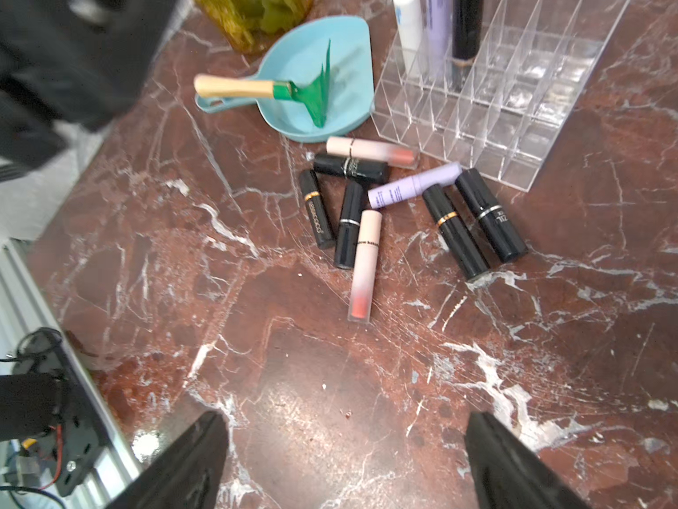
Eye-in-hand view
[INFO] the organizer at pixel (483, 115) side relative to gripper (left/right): Right
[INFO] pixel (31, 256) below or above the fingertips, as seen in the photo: Above
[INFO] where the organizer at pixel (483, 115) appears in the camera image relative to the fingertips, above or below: Above
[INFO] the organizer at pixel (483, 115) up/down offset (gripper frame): Up: 7.1cm
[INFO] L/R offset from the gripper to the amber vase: Left: 11.5cm
